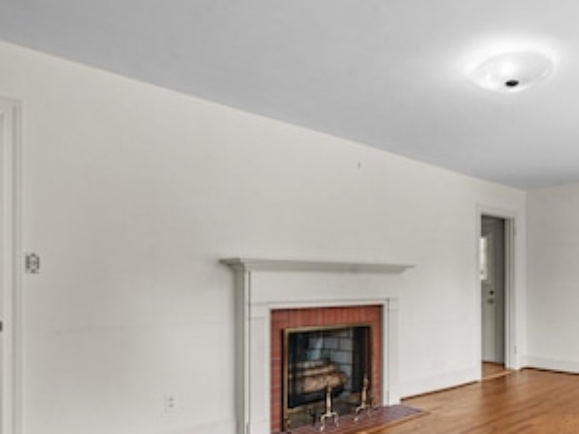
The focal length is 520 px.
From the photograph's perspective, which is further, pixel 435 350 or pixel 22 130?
pixel 435 350

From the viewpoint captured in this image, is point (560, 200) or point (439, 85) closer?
point (439, 85)

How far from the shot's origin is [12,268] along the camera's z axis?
10.9ft

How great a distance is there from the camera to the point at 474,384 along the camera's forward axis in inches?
216

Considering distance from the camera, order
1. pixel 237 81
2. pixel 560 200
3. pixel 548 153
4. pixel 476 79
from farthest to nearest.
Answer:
pixel 560 200 → pixel 548 153 → pixel 237 81 → pixel 476 79

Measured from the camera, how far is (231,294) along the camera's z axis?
13.3ft

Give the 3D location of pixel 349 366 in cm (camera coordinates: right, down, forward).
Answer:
(56, 138, 466)

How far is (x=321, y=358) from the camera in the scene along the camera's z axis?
178 inches

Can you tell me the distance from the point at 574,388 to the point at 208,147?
4430 mm

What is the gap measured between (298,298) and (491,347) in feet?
13.2

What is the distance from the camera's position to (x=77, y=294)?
347cm

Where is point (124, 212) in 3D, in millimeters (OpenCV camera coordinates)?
(-1001, -4, 3691)

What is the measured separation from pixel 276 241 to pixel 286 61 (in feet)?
5.01

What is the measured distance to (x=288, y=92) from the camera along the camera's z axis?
378 centimetres

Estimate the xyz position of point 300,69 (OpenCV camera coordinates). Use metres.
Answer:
(0.11, -0.88, 3.36)

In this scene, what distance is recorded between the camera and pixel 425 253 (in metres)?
5.38

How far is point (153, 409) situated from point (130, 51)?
2226mm

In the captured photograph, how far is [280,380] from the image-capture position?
4084mm

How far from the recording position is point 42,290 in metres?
3.38

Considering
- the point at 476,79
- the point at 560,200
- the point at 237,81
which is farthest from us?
the point at 560,200

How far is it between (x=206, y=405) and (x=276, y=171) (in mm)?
1874

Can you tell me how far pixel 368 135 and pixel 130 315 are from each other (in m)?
2.42

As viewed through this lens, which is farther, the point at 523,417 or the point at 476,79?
the point at 523,417
